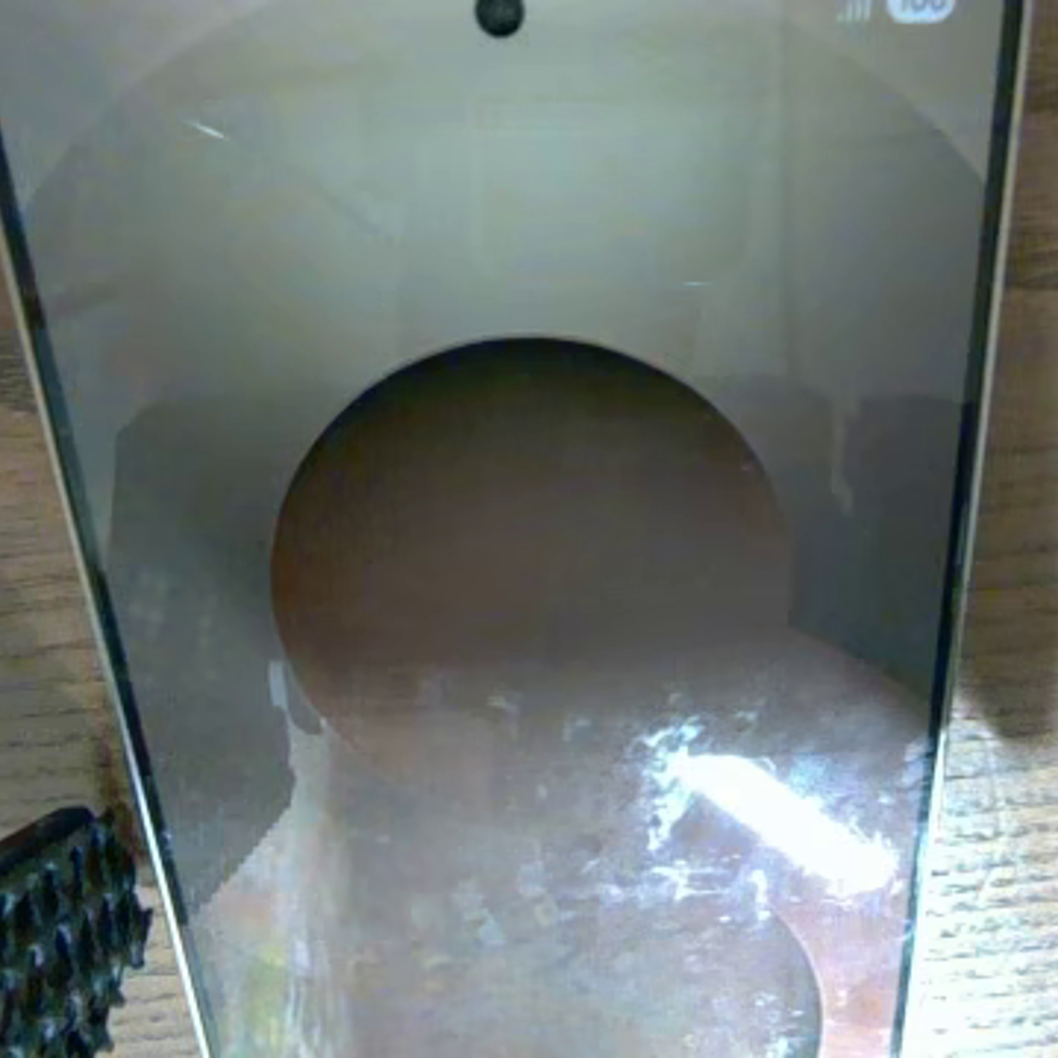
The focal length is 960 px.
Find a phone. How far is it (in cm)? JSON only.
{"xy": [504, 277], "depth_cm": 7.3}
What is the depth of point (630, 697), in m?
0.088
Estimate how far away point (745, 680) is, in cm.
8.8
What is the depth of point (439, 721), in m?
0.087
